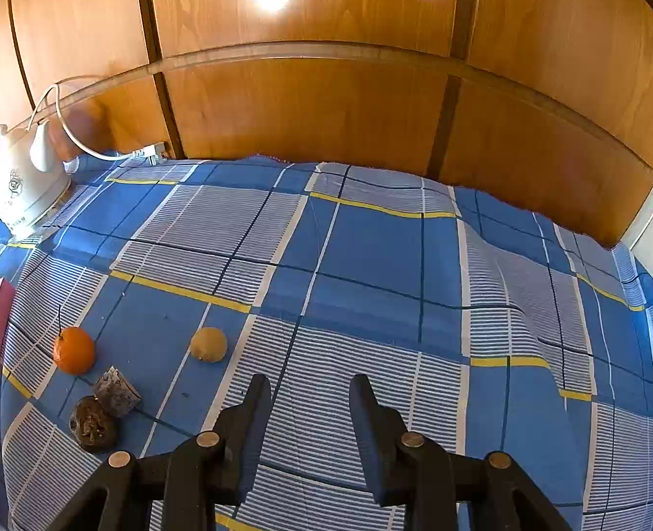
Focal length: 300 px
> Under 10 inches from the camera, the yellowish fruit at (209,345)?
Yes.
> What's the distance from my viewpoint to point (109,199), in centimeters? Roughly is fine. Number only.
34
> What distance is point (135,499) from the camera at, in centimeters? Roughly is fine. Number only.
5
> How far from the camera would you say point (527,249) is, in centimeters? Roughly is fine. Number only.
30
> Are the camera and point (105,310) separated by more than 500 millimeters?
No.
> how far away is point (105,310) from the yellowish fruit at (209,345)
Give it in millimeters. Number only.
131
